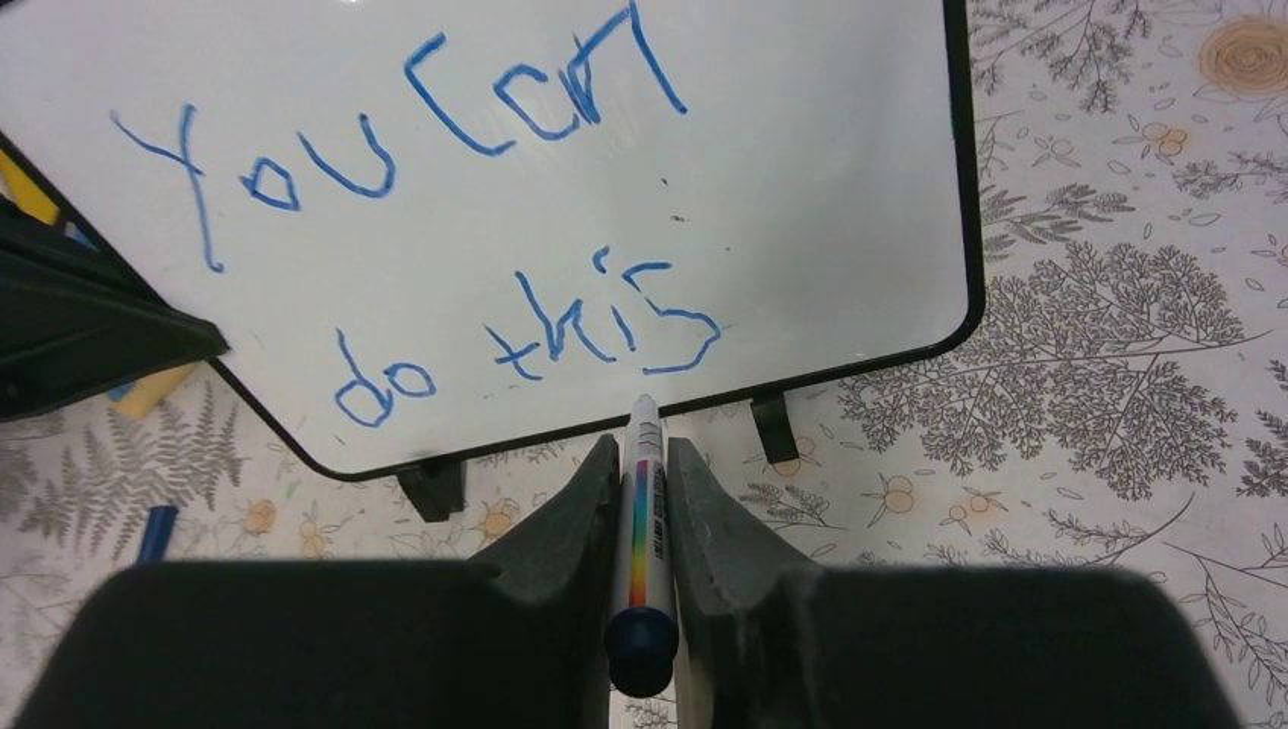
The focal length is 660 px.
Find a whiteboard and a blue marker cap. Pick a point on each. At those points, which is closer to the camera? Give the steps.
Whiteboard: at (508, 213), depth ≈ 21.9 cm
Blue marker cap: at (641, 637), depth ≈ 8.6 cm
Comparison: 8.6 < 21.9
Answer: blue marker cap
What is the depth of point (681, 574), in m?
0.087
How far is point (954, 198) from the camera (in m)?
0.205
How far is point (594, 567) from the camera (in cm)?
8.3
